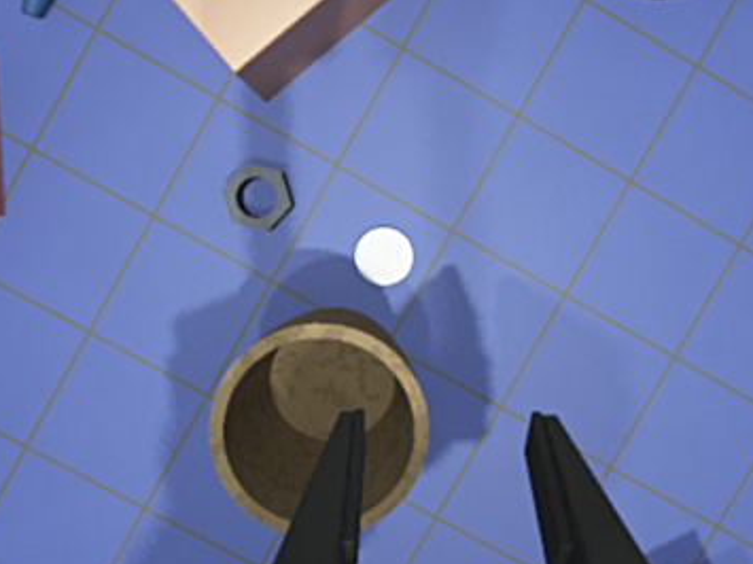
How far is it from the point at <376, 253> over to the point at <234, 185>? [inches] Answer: 2.0
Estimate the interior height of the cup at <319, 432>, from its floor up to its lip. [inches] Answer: 1.7
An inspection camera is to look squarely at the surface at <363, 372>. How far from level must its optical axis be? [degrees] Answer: 90
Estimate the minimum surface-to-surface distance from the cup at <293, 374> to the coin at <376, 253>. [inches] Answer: 0.4
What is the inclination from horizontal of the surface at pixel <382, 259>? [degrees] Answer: 0
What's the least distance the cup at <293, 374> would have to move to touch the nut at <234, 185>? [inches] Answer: 1.1
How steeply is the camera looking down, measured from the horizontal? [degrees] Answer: 82
